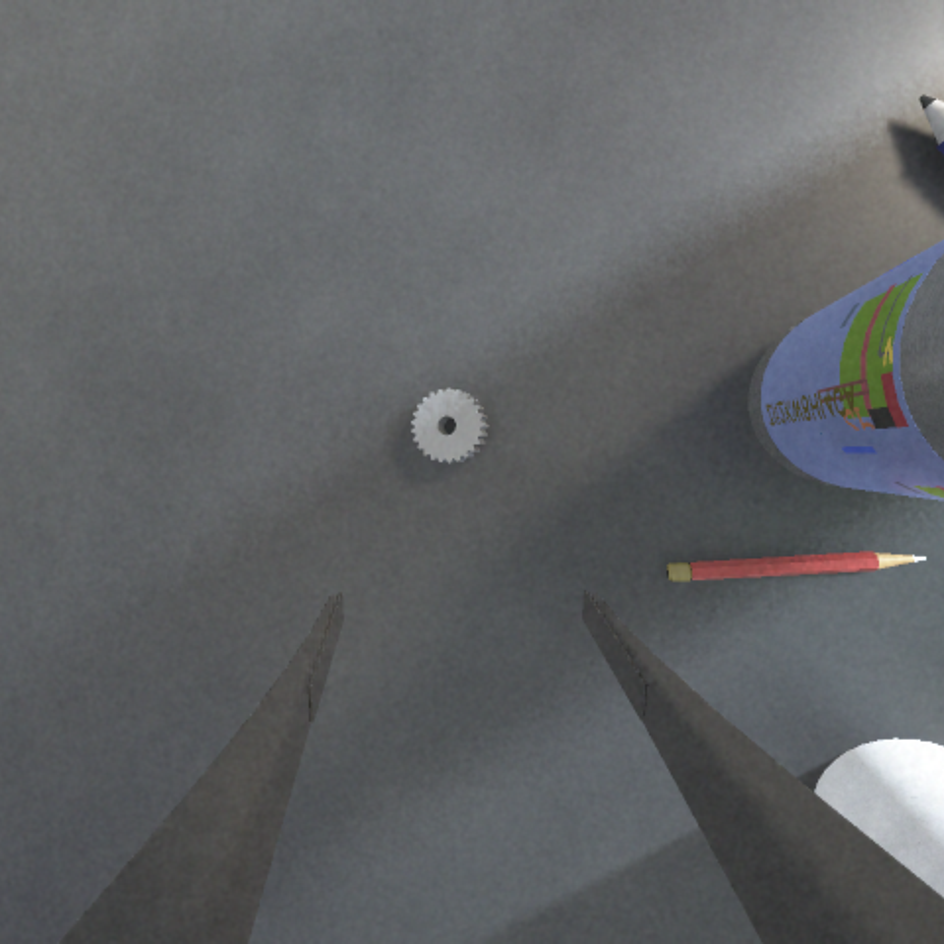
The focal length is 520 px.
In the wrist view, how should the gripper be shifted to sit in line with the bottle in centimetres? right 8.9, up 6.7
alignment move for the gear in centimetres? left 0.6, up 3.7
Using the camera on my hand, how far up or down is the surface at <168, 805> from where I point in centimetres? down 18.4
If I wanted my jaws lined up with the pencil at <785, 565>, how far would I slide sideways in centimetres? right 12.9
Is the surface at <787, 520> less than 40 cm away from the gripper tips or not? yes
